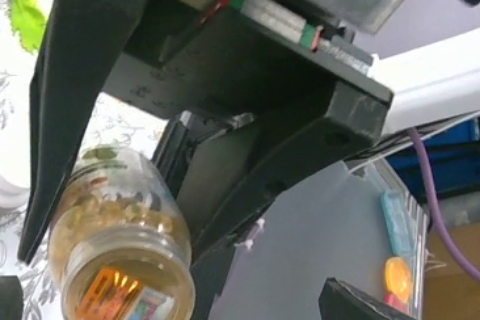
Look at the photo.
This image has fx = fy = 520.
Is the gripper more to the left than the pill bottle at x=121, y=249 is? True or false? False
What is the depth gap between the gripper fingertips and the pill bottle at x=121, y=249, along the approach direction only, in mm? 7mm
